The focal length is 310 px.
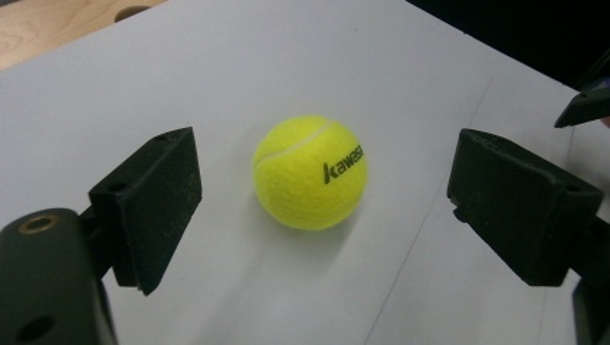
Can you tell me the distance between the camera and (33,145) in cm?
19.3

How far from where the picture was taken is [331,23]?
337 mm

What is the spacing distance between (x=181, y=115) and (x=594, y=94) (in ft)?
0.930

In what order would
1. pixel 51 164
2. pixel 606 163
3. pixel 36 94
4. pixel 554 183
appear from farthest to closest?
1. pixel 606 163
2. pixel 36 94
3. pixel 51 164
4. pixel 554 183

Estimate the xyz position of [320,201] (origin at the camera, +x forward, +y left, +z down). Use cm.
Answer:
(15.6, -0.8, 1.5)

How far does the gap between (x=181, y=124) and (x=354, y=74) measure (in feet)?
0.545

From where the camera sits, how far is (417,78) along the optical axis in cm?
31.5

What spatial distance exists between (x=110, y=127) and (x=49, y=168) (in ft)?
0.142

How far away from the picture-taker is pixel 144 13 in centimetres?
28.2

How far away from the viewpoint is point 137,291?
0.532 feet

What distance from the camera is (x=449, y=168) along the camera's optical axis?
25.7cm

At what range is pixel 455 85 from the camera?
322 millimetres

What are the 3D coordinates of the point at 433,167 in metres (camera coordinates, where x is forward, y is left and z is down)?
(0.254, -0.105, -0.004)

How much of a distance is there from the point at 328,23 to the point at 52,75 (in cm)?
25.3

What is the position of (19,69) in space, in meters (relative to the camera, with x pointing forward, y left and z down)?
(0.221, 0.204, -0.074)

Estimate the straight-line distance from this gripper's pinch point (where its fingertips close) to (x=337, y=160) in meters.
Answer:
0.050

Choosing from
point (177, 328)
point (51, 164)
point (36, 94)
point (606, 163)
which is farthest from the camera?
point (606, 163)

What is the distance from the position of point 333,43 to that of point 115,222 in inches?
11.72

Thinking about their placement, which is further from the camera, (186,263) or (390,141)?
(390,141)

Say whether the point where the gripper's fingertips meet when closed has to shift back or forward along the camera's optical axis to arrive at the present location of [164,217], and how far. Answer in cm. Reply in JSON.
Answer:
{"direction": "back", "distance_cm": 2.8}

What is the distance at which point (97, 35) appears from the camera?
0.255 meters

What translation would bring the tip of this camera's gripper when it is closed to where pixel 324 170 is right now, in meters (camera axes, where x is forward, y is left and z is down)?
(0.046, -0.005, 0.004)

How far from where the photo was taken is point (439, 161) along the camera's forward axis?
258mm

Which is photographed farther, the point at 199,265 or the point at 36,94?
the point at 36,94

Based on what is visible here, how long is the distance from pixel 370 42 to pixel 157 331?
31.7 centimetres

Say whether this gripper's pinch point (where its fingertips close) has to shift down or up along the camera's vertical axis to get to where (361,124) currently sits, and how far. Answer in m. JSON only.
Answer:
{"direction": "up", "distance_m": 0.036}

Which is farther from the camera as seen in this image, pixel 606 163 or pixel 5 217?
pixel 606 163
